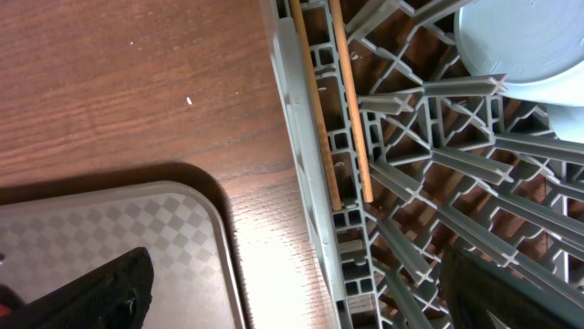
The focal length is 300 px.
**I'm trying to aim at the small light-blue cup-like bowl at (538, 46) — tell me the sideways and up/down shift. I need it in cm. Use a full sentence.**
To point right at the small light-blue cup-like bowl at (538, 46), I need to shift 12.9cm right and 6.3cm up.

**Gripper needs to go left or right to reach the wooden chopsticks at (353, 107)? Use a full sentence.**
For alignment with the wooden chopsticks at (353, 107), the direction of travel is right.

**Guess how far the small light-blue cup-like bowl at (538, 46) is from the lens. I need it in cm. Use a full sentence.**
The distance from the camera to the small light-blue cup-like bowl at (538, 46) comes out to 15.2cm.

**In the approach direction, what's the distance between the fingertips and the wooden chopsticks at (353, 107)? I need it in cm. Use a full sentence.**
Along the gripper's pointing direction, the wooden chopsticks at (353, 107) lie ahead of the fingertips by 15.1cm.

